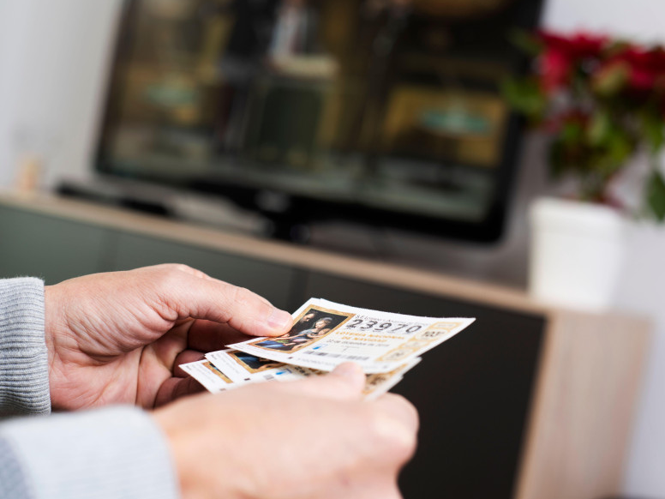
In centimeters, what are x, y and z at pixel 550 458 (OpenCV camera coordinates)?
(34, 33, 114)

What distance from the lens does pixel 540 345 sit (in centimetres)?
109

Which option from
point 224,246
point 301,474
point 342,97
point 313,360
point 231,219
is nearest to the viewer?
point 301,474

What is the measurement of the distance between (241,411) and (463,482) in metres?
0.77

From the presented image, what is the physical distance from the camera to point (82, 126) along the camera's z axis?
8.54ft

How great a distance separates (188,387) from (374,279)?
56 cm

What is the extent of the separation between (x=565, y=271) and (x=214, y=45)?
1.18 m

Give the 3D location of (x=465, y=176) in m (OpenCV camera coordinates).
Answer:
(0.30, -0.16, 1.62)

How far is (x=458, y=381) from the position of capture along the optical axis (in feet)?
3.64

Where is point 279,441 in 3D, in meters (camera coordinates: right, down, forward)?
(-0.03, 0.11, 0.43)

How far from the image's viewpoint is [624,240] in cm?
135

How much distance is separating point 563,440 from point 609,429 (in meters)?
0.30

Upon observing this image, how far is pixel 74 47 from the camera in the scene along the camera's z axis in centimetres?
263

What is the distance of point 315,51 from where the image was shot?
6.08 feet

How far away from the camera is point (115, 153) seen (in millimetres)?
2170

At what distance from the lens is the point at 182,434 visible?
43cm

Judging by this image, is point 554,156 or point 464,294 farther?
point 554,156

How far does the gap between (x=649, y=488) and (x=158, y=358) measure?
128 centimetres

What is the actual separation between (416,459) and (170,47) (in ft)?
4.75

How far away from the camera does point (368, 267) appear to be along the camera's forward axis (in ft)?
4.23

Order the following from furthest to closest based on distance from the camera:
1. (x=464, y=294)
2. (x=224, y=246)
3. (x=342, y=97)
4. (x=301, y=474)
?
(x=342, y=97), (x=224, y=246), (x=464, y=294), (x=301, y=474)

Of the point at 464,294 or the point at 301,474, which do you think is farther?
the point at 464,294

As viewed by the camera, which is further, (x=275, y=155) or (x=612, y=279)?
(x=275, y=155)
